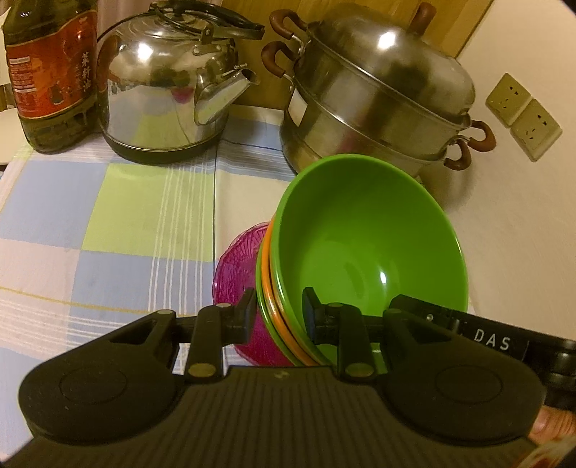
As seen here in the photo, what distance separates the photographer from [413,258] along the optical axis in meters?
0.198

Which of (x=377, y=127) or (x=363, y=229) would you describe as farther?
(x=377, y=127)

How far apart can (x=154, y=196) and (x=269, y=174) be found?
186mm

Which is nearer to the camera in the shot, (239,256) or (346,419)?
(346,419)

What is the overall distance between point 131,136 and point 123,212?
112mm

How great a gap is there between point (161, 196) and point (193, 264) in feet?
0.376

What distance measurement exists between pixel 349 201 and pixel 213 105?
0.216 meters

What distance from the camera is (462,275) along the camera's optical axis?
161 mm

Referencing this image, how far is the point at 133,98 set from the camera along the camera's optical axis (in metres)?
0.291

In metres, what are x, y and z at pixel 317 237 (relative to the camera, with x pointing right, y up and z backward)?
(0.028, -0.007, -0.205)

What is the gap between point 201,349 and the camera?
7.0 cm

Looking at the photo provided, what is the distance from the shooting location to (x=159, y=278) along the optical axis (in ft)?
0.965

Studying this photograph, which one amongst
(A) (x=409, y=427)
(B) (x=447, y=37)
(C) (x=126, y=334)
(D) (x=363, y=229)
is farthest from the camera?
(B) (x=447, y=37)

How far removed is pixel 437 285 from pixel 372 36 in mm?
276

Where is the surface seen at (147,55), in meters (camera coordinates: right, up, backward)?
(-0.170, 0.219, -0.259)

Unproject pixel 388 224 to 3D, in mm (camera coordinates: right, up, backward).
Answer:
(86, 2, -204)

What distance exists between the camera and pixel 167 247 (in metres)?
0.319

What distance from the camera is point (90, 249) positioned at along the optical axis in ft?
0.910

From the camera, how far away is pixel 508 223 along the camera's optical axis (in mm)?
365

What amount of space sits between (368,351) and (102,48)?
1.451ft

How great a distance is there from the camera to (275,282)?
0.120 meters

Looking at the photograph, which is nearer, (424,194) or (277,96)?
(424,194)

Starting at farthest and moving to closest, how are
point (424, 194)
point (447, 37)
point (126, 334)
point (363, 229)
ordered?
1. point (447, 37)
2. point (363, 229)
3. point (424, 194)
4. point (126, 334)
